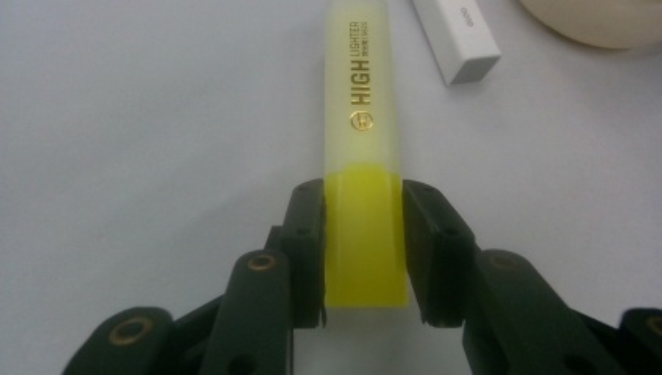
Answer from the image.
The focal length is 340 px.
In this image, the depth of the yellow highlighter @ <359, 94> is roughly ten centimetres.
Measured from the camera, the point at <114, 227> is twelve centimetres away.
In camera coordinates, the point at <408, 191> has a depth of nine centimetres.
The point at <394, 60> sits sixteen centimetres from the camera.
